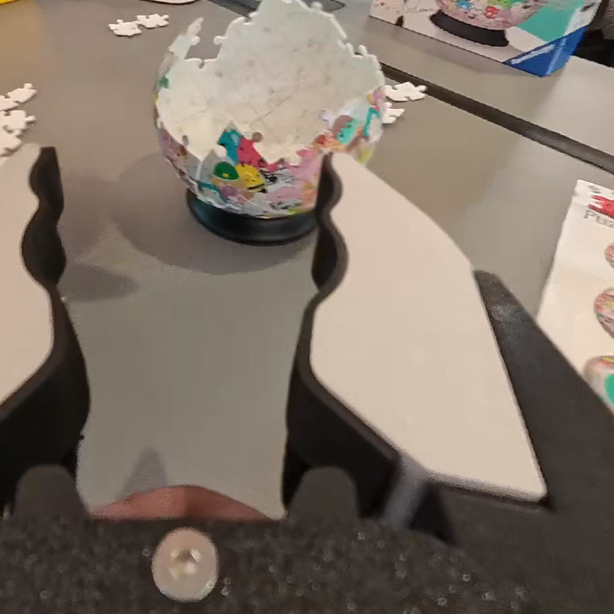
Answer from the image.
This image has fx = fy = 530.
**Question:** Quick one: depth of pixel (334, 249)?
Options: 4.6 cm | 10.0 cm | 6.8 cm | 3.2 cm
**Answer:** 10.0 cm

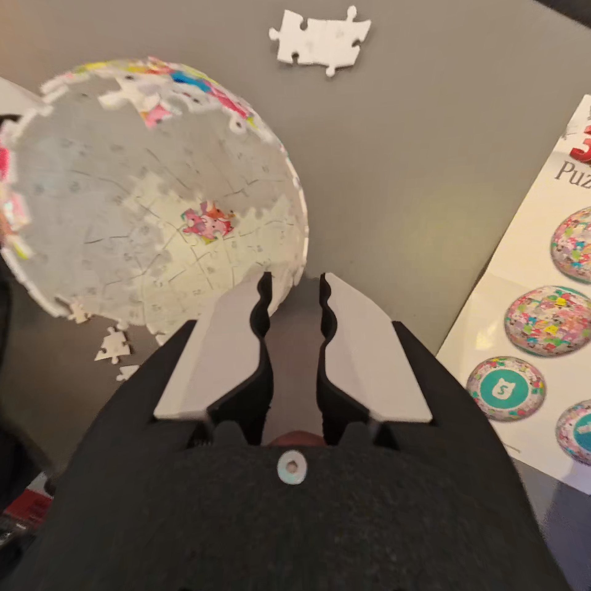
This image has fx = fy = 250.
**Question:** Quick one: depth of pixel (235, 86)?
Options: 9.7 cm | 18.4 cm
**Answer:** 18.4 cm

